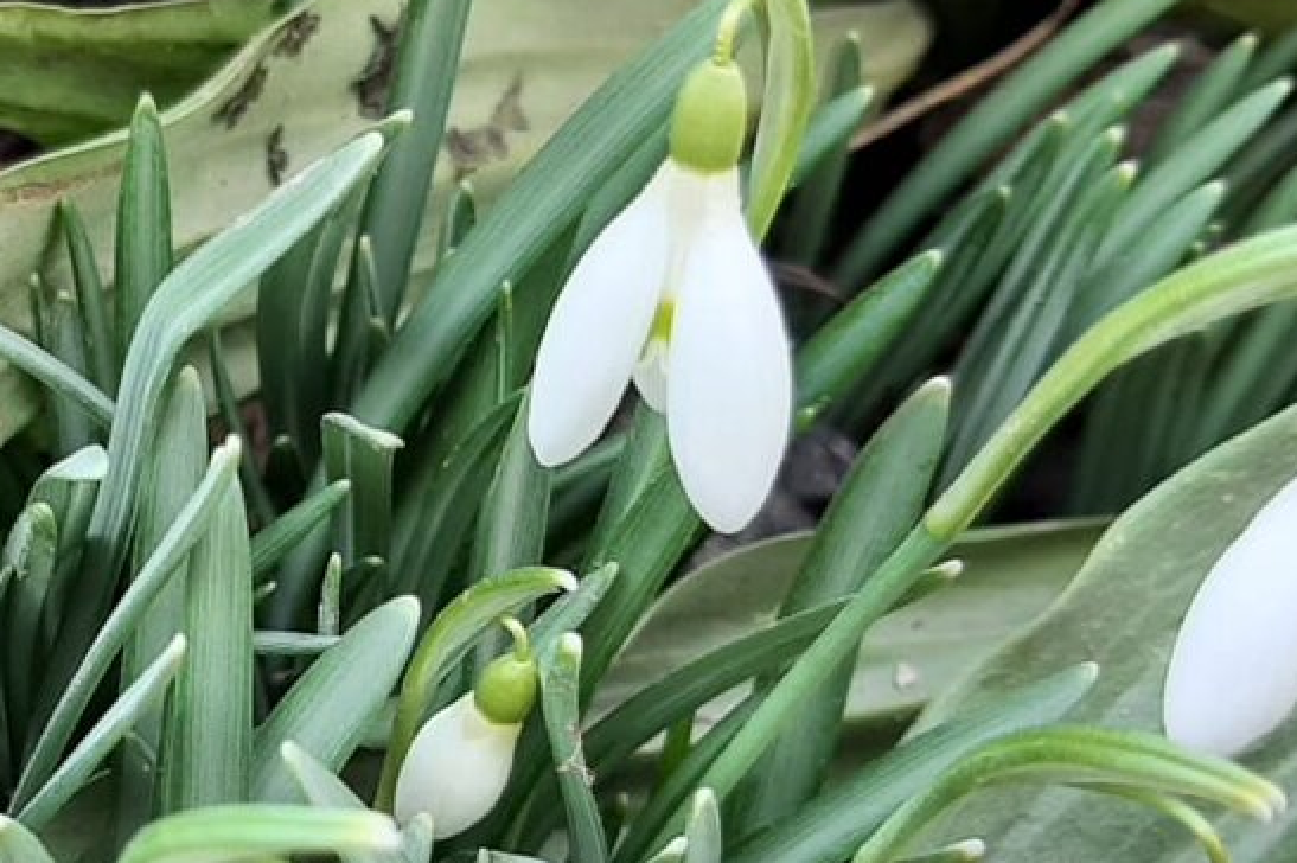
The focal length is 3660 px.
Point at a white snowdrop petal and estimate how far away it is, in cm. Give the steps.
Position in the image: (726, 366)
Edge pixels: (724, 176), (729, 529)
Apparent size = √((729 − 724)² + (529 − 176)²) = 353 px
Real size ≈ 2.1 cm
Depth = focal length × real size / apparent size = 3660 × 2.1 / 353 = 21.8 cm
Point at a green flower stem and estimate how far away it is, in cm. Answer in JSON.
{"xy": [1063, 399], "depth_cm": 22.4}
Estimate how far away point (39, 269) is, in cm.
27.9
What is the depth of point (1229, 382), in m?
0.324
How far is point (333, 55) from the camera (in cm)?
29.5
